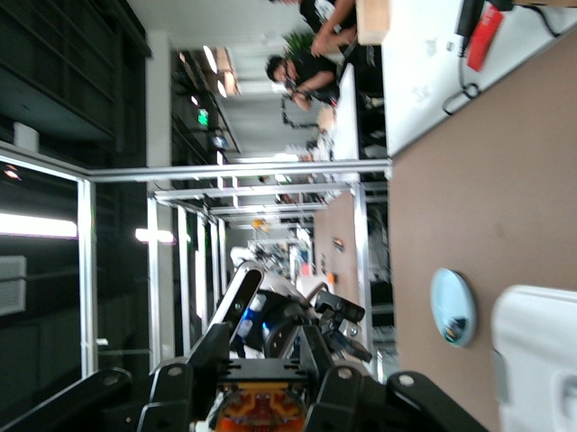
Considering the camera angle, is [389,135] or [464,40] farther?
[389,135]

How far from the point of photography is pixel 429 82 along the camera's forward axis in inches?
38.15

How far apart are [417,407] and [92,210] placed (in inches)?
58.09

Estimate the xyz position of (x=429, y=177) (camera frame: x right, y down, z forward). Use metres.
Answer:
(0.400, -0.115, 1.003)

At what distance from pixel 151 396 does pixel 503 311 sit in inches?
17.65

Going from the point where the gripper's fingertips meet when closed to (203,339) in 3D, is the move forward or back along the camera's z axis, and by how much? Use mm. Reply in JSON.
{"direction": "back", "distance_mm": 19}

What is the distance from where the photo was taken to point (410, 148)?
1.14 meters

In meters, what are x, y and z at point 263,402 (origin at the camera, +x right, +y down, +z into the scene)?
(-0.010, 0.066, 0.124)

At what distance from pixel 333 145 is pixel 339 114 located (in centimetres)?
30.4

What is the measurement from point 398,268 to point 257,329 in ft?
3.42

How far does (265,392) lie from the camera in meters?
0.12

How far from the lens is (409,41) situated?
1099 millimetres

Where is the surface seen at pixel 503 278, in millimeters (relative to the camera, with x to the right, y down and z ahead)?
(419, 121, 681)

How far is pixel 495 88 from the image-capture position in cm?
68.0

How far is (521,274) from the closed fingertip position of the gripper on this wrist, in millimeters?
633

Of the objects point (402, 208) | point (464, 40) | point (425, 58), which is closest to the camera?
point (464, 40)

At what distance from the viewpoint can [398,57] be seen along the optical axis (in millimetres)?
1205

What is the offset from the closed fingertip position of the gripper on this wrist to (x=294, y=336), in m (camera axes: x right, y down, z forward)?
(0.014, 0.054, 0.171)

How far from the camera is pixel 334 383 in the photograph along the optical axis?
0.11 m

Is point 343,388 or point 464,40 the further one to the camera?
point 464,40

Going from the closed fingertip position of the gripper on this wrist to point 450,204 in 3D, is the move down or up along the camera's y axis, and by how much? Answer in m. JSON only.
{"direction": "up", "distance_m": 0.092}

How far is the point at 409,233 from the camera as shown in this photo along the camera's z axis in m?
1.18

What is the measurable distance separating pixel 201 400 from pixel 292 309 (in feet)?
0.78

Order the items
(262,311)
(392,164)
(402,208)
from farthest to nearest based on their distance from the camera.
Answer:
(392,164)
(402,208)
(262,311)

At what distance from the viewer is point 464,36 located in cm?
75.2

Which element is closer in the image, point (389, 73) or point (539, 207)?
point (539, 207)

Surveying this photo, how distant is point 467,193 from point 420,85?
409mm
